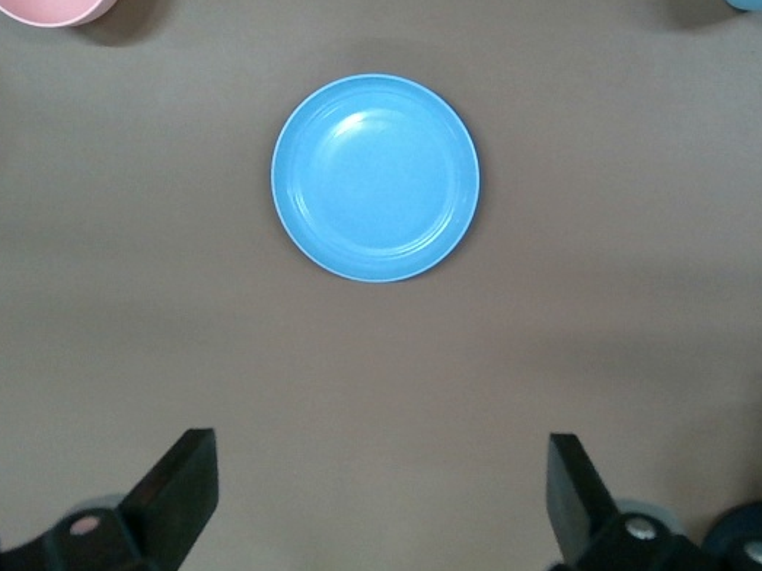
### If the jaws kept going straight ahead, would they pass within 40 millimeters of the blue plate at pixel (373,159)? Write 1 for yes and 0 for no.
0

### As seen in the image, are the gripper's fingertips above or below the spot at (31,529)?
above

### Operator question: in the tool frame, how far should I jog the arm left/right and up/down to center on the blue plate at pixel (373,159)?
35 millimeters left; 94 millimeters up

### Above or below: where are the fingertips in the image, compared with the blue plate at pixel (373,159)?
below

